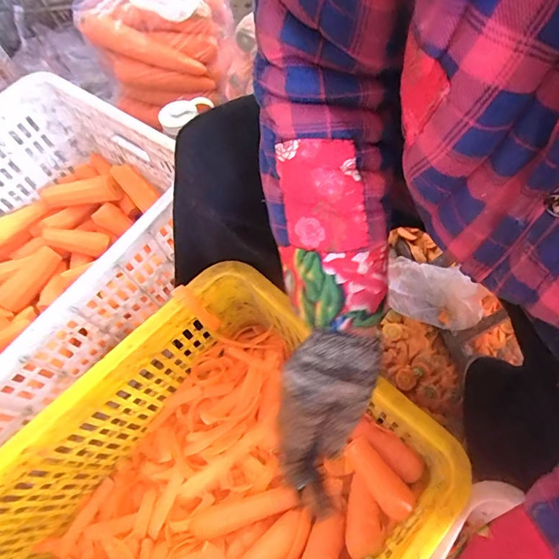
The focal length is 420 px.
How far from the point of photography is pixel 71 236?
0.758m

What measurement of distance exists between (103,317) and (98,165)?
1.204 feet

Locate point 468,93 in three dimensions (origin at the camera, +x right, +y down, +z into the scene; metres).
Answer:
(0.084, -0.082, 0.182)

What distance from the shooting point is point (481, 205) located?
234 mm

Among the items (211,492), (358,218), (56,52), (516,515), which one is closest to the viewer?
(516,515)

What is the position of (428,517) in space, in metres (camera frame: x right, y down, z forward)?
(0.136, 0.217, 0.353)

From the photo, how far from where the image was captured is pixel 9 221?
0.772m

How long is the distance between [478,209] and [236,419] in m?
0.401

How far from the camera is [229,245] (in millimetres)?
468

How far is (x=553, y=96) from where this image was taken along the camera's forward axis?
0.178 metres

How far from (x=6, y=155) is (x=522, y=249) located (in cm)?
80.3

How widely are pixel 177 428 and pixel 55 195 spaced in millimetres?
469

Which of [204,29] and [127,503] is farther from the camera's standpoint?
[204,29]

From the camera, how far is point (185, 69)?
2.697 feet

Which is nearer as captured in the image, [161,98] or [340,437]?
[340,437]

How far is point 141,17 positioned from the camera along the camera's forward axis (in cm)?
77.8

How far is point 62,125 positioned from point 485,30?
798mm

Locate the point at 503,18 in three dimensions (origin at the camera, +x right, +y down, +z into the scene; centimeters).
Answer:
(8.5, -9.8, 15.5)

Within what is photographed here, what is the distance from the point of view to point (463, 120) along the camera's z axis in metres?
0.193

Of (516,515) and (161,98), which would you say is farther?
(161,98)

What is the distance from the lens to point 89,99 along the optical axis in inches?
27.17

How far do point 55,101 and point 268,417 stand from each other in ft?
2.068

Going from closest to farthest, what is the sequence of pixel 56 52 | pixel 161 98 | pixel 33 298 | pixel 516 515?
pixel 516 515
pixel 33 298
pixel 161 98
pixel 56 52
